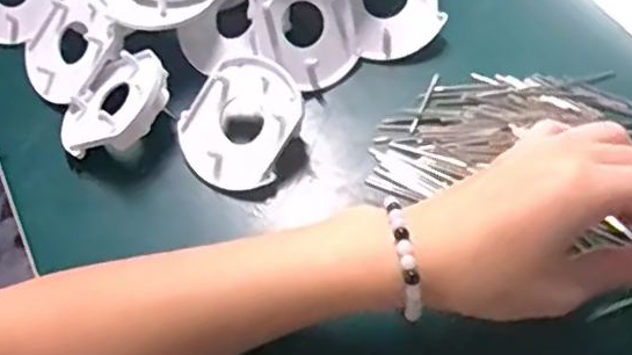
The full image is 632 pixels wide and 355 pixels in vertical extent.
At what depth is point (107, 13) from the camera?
39.0 cm

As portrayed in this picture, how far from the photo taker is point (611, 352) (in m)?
0.330

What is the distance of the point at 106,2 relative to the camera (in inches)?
15.40

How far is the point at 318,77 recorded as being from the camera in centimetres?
40.6

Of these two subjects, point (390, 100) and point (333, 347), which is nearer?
point (333, 347)

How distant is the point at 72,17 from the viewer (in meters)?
0.410

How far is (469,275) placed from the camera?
273 mm

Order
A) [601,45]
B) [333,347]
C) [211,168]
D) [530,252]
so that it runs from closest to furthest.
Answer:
[530,252], [333,347], [211,168], [601,45]

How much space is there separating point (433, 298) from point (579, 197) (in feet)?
0.209

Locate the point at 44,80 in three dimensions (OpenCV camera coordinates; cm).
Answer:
(-16.2, -5.8, 41.0)

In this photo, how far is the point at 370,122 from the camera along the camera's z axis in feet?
1.293

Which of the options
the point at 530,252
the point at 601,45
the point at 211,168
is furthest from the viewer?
the point at 601,45

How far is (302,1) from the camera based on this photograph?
39.8 cm

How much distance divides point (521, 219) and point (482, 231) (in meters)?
0.014

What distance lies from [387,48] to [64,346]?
0.787ft

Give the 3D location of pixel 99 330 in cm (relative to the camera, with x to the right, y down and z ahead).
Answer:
(-8.8, 6.2, 28.1)

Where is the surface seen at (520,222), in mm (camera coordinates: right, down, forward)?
(74, 16, 272)

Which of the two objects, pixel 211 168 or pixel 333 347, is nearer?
pixel 333 347

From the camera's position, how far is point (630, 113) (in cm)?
38.8

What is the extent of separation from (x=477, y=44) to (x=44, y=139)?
0.257 metres

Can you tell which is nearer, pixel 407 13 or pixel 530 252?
pixel 530 252

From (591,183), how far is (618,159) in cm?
1.8

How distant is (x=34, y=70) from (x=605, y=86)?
1.061ft
